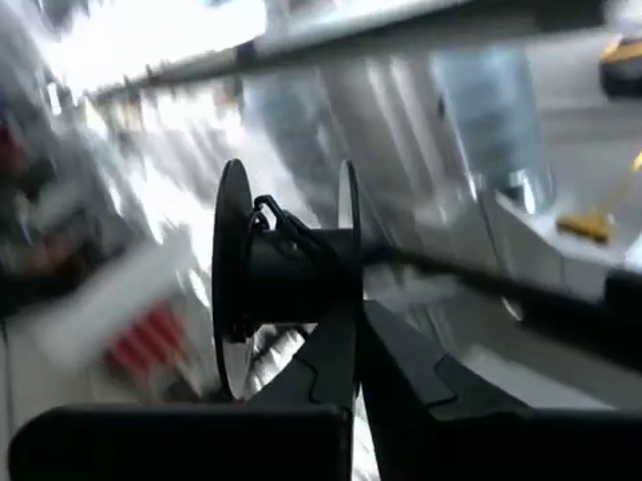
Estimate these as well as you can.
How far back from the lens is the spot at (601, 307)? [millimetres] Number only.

503

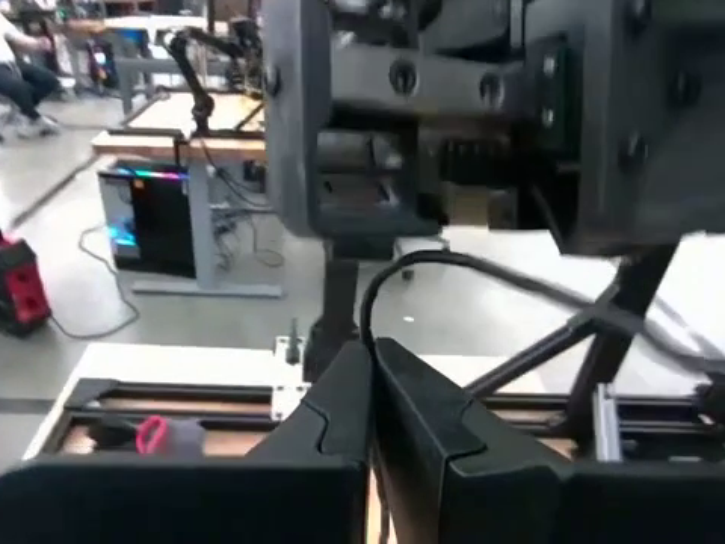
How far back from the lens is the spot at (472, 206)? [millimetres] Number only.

110

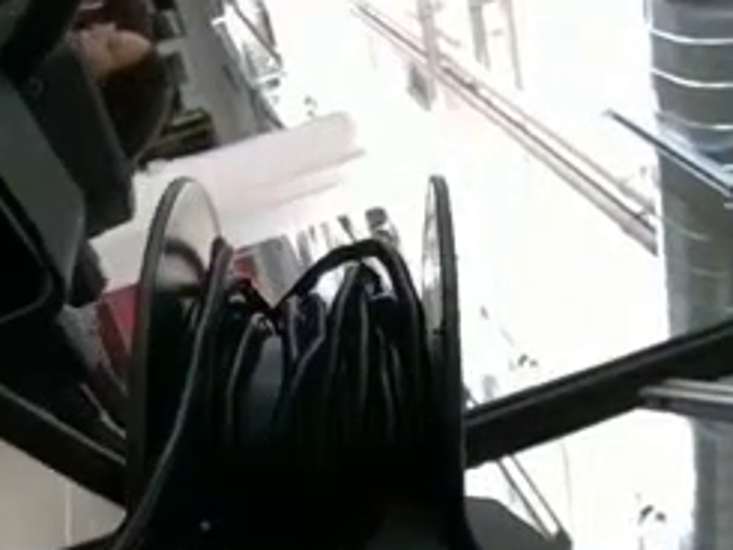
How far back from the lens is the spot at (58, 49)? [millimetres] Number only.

239

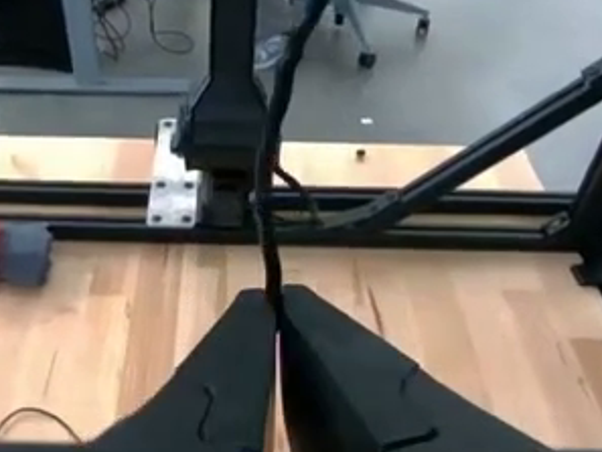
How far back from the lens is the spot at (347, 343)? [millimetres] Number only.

83

